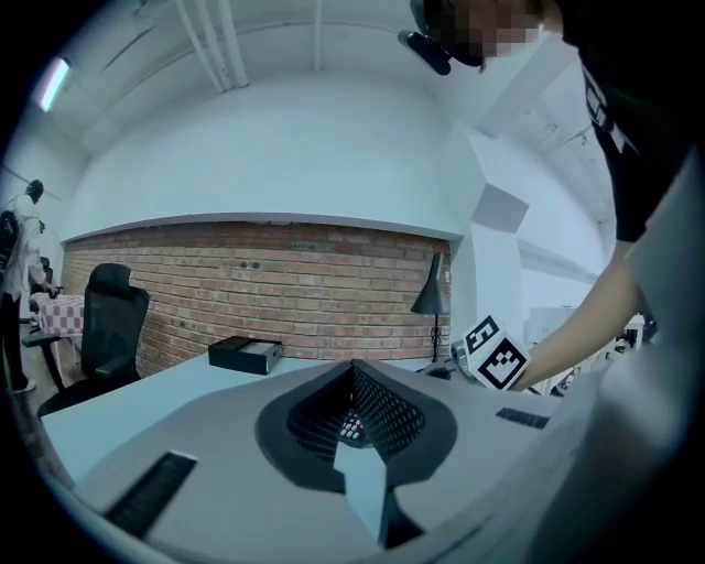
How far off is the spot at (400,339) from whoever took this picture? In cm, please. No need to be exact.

79cm

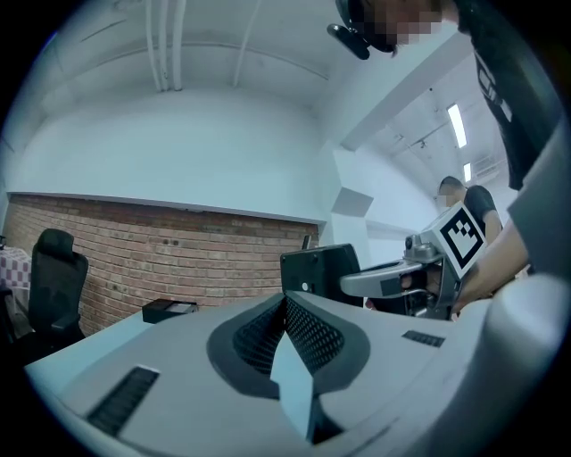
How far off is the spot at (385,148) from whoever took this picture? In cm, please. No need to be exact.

201cm

